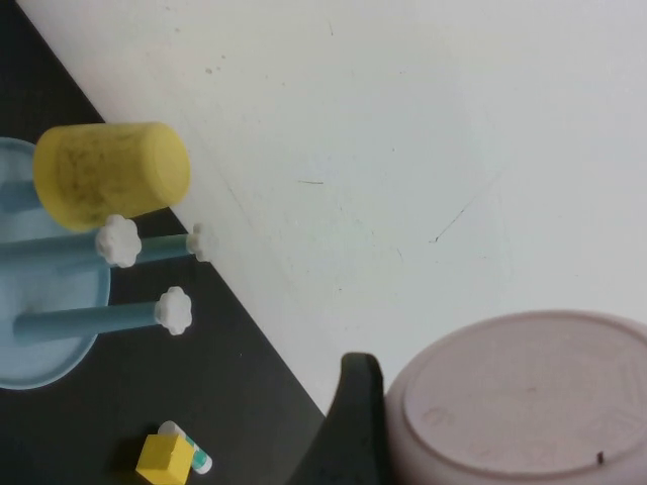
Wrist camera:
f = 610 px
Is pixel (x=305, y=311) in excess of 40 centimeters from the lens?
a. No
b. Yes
b
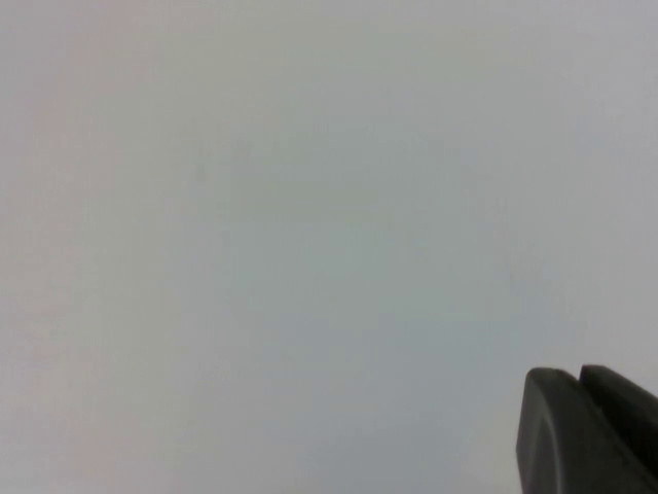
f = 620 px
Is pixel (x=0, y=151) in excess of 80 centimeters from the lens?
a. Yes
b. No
b
